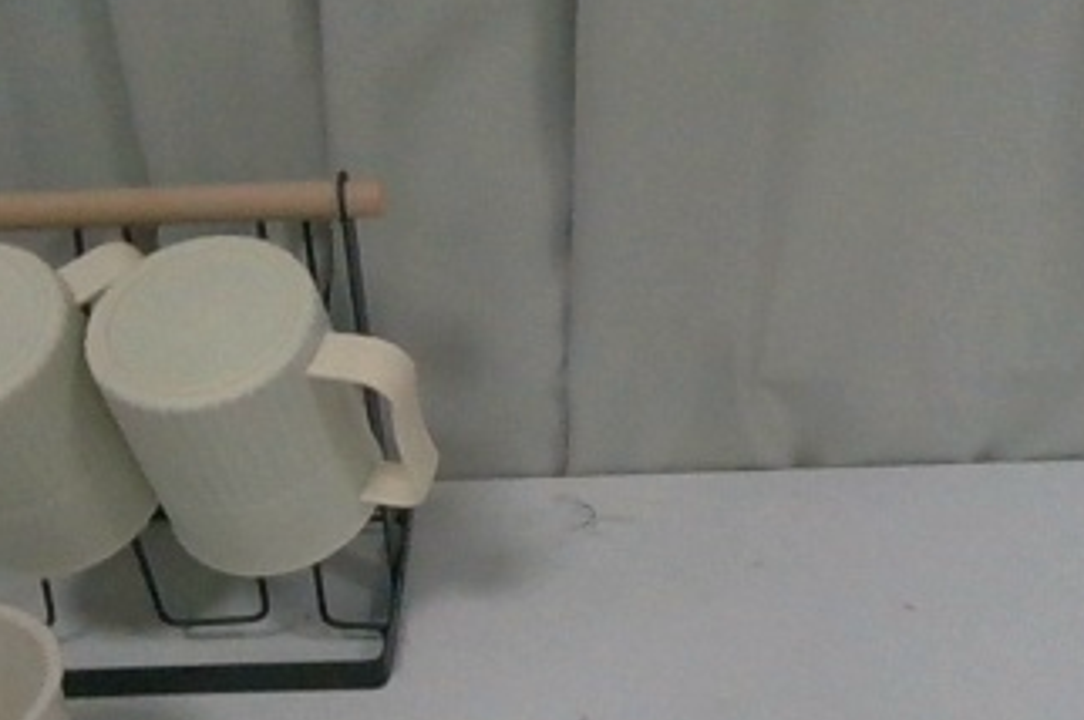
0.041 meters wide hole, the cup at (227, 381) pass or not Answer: nope
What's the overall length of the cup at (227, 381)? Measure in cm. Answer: approximately 11.6 centimeters
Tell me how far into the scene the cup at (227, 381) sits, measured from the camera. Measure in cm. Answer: approximately 40.8 centimeters
